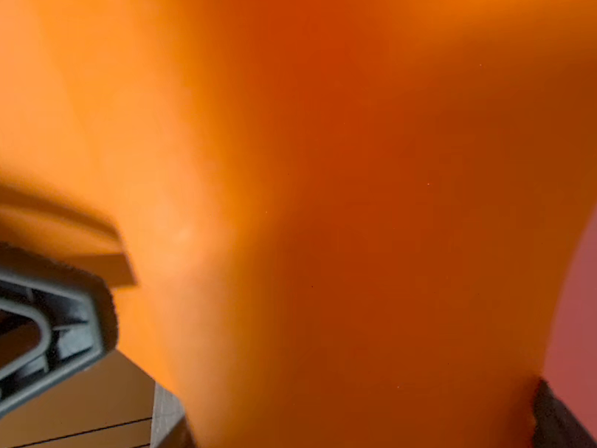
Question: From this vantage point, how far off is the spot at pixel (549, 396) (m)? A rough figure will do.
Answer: Approximately 0.09 m.

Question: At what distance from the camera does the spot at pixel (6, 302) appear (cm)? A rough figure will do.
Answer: Approximately 14 cm.

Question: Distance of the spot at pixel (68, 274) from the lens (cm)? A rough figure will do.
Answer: Approximately 13 cm.

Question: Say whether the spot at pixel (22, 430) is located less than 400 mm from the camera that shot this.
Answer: No.

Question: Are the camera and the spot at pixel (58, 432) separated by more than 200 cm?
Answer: No.

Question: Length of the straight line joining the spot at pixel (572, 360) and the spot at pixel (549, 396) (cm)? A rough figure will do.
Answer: Approximately 9 cm.

